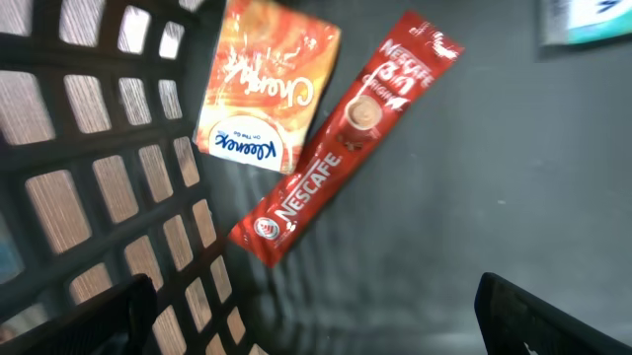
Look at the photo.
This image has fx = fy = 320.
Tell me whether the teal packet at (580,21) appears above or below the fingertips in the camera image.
Above.
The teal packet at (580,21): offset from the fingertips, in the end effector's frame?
0.106m to the right, 0.073m up, 0.071m forward.
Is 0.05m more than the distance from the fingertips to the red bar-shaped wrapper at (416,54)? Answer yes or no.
No.
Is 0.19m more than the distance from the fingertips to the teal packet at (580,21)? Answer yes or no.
Yes.
